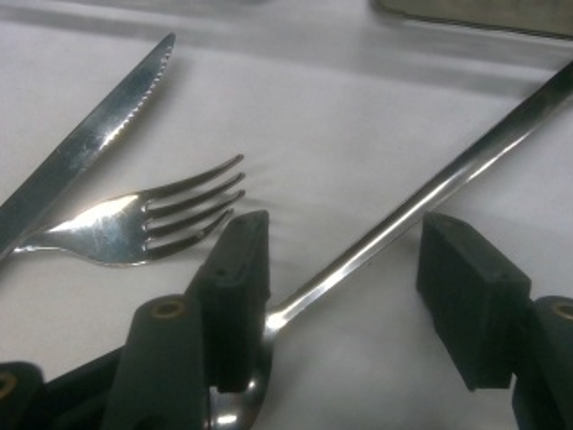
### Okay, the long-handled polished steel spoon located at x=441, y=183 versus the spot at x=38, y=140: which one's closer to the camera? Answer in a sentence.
Looking at the long-handled polished steel spoon located at x=441, y=183 and the spot at x=38, y=140, the camera sits closer to the long-handled polished steel spoon located at x=441, y=183.

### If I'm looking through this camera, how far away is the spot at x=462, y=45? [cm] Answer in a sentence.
The spot at x=462, y=45 has a depth from the camera of 12.6 cm.

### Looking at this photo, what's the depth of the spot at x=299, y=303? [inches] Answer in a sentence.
From the viewpoint of this photo, the spot at x=299, y=303 is 4.4 in away.

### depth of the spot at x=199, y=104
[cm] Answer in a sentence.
Measured from the camera, the spot at x=199, y=104 is 13.8 cm away.

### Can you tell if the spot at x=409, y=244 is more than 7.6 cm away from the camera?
yes

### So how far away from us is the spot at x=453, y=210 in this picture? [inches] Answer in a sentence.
Looking through the camera, the spot at x=453, y=210 is about 4.4 in away.

